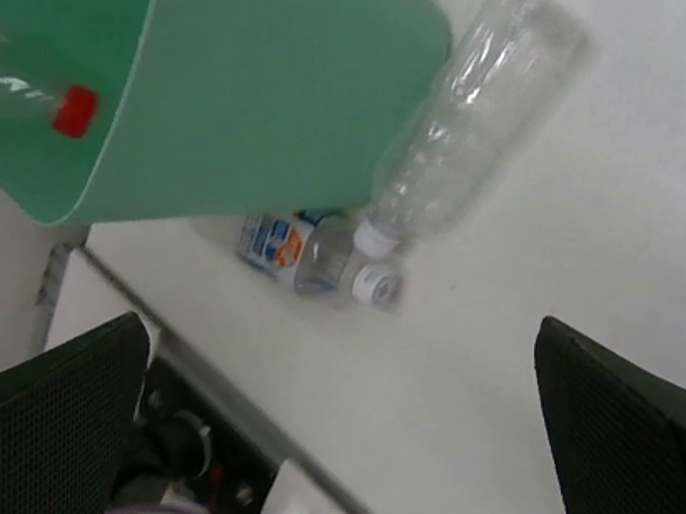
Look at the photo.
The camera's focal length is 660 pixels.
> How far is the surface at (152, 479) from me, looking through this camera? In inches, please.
Estimated at 22.9 inches.
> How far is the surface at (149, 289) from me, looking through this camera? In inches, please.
Estimated at 28.2 inches.
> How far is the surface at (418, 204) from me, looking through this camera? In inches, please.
Estimated at 19.2 inches.
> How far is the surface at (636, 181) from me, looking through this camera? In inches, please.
Estimated at 15.6 inches.
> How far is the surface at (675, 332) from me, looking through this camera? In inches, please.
Estimated at 15.2 inches.
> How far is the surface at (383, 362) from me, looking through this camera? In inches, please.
Estimated at 20.7 inches.
